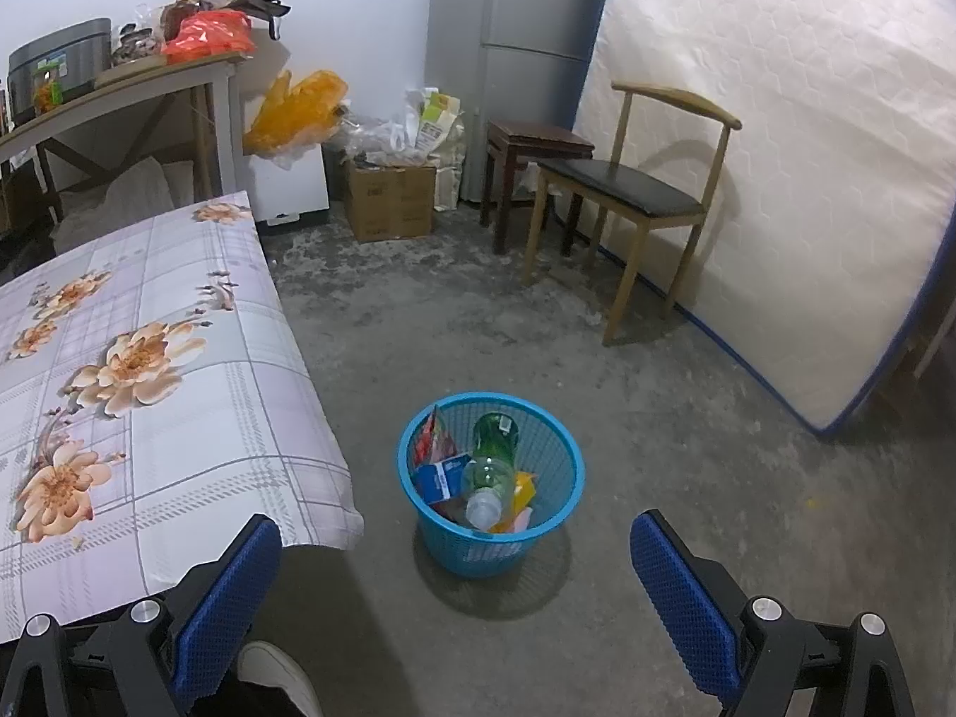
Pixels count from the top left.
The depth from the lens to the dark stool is 112.4 centimeters.
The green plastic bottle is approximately 6.1 centimeters in width.
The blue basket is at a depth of 62.1 centimeters.
